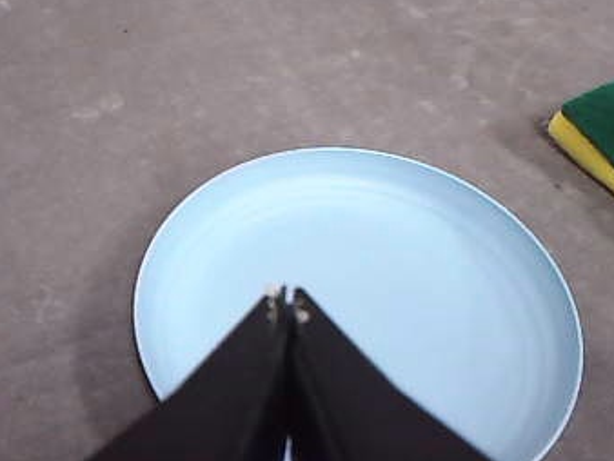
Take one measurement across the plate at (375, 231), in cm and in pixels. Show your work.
Actual size ≈ 20.5 cm
Opposite edges: (149, 248), (581, 341)
Size in the image = √((581 - 149)² + (341 - 248)²) = 442 px
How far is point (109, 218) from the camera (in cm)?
43.5
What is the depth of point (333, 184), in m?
0.452
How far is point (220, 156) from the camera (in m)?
0.478
